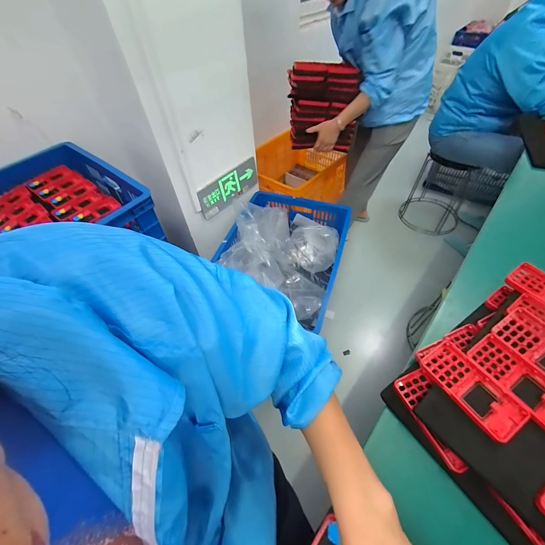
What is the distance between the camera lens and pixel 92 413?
0.16m

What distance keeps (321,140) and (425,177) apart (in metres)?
1.13

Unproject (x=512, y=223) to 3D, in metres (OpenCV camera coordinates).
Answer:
(1.086, -0.224, 1.198)

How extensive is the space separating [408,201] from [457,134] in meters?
0.62

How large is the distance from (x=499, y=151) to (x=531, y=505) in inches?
61.16

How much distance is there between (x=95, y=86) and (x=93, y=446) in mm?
858

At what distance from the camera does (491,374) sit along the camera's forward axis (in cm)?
37.6

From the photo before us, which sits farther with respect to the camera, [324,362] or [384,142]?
[384,142]

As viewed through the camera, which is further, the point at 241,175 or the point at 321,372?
the point at 241,175

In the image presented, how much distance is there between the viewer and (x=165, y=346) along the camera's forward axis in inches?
7.95

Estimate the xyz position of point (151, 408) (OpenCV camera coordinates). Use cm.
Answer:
(-7.8, 8.7, 17.0)

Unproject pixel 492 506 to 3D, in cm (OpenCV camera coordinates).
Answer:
(26.4, 28.0, 31.7)

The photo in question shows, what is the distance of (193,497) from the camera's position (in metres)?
0.32

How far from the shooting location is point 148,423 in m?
0.17

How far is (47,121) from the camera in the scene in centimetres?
81.6

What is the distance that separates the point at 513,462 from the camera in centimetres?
31.7

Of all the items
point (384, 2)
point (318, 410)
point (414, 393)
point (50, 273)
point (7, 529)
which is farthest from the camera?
point (384, 2)

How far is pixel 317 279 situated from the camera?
126.8 cm

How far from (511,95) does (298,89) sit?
87.3 cm

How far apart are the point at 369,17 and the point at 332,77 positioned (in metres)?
0.20

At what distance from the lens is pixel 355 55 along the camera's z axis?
103.1 cm

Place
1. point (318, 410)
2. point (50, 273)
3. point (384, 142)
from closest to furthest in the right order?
1. point (50, 273)
2. point (318, 410)
3. point (384, 142)

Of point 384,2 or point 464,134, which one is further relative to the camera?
point 464,134
